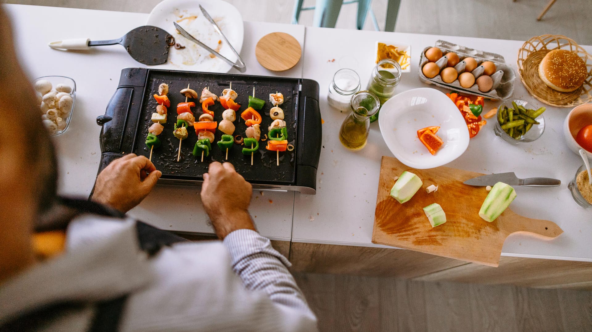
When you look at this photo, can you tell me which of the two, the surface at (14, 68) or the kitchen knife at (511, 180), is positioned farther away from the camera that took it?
the kitchen knife at (511, 180)

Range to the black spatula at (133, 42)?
927 mm

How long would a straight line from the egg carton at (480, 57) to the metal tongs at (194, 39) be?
745 mm

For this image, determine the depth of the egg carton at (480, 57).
937 mm

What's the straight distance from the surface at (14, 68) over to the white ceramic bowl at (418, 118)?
789 mm

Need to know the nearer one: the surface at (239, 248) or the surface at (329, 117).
the surface at (239, 248)

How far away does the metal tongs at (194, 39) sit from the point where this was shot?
887 mm

